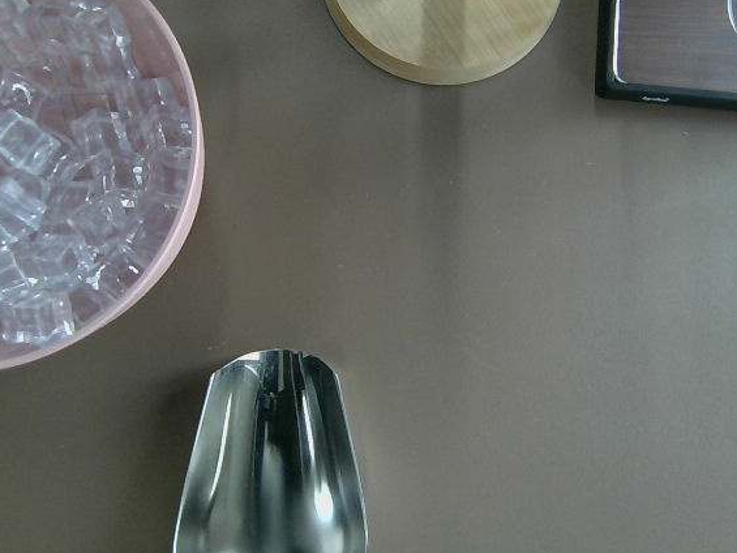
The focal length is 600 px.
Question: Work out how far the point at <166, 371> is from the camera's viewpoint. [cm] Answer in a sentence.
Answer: The distance from the camera to the point at <166, 371> is 35.3 centimetres.

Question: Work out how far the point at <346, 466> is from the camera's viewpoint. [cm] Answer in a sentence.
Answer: Seen from the camera, the point at <346, 466> lies at a depth of 32.2 centimetres.

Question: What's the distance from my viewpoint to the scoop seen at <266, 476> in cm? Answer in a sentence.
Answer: The scene depth at the scoop seen at <266, 476> is 32.1 centimetres.

